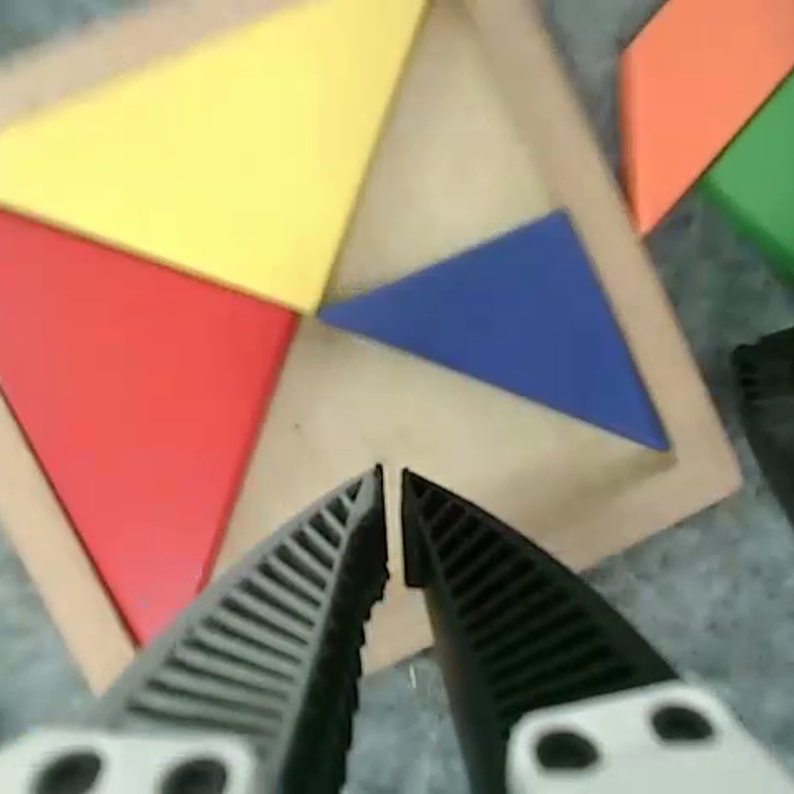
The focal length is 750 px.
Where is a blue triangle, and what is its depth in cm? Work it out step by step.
Position in the image: (513, 312)
Opposite edges: (493, 383), (558, 213)
Span in the image = √((558 - 493)² + (383 - 213)²) = 182 px
True span ≈ 3.3 cm
Distance from the camera = focal length · true span / span in the image = 750 · 3.3 / 182 = 13.6 cm
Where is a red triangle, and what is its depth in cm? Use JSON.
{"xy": [138, 370], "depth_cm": 12.8}
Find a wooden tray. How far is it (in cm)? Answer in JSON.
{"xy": [488, 146], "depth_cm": 13.8}
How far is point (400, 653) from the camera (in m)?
0.14
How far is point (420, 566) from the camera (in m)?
0.11
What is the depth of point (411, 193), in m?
0.14
